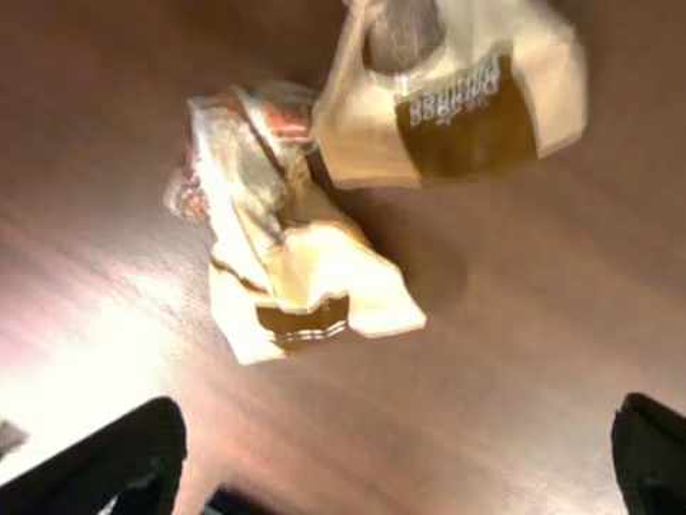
required lateral move for the crinkled packet seen at (303, 283):
Left.
the crinkled packet seen at (303, 283) axial distance ahead of gripper:
7.1 inches.
